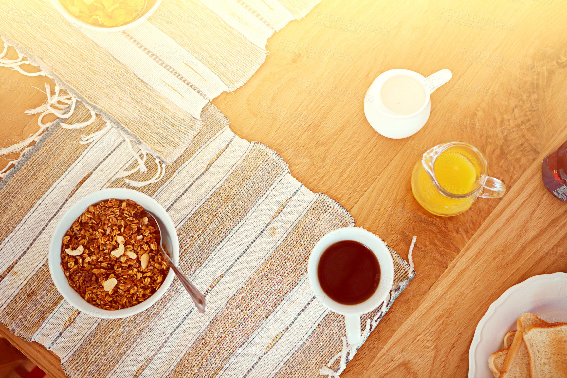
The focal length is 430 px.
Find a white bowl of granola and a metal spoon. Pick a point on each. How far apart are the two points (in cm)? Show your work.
White bowl of granola: pixel (113, 254), depth ≈ 47.7 cm
Metal spoon: pixel (179, 274), depth ≈ 46.1 cm
Difference in the image plane ≈ 8.1 cm
Depth difference = 47.7 − 46.1 = 1.6 cm
Distance = √(difference in the image plane² + depth difference²) = √(8.1² + 1.6²) = 8.3 cm
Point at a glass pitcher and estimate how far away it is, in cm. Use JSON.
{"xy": [452, 179], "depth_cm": 51.4}
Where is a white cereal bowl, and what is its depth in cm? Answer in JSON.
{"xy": [71, 218], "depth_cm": 48.2}
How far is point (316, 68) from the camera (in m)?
0.559
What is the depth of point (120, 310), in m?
0.471
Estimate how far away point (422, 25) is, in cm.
55.8
